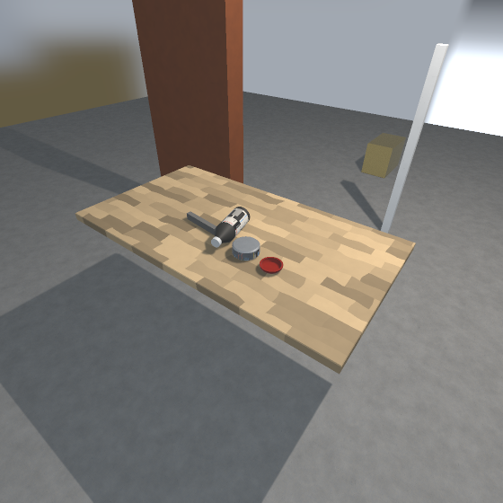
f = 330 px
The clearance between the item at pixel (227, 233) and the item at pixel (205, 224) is 10 millimeters.
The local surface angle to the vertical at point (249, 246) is 88°.
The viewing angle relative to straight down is 53°.
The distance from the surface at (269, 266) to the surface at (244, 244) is 100 millimeters.
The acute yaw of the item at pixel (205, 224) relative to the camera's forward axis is 47°.
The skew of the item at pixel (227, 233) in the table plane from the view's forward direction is 24°.
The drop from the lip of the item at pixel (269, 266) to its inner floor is 12 millimeters.
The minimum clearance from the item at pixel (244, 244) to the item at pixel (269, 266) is 27 millimeters.
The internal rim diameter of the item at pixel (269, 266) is 59 millimeters.
